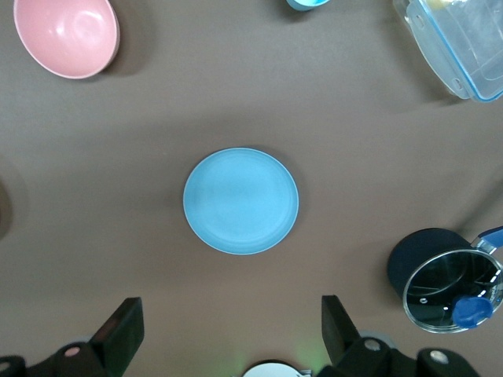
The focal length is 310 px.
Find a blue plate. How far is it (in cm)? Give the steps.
Location: (240, 194)
Opposite edges: (183, 201), (298, 201)
Span in the image = 298 - 183 = 115 px
Physical span ≈ 20.2 cm
Distance from the camera = focal length * physical span / span in the image = 310 * 20.2 / 115 = 54.5 cm
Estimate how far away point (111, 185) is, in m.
0.55
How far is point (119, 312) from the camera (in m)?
0.13
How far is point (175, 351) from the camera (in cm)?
67.4
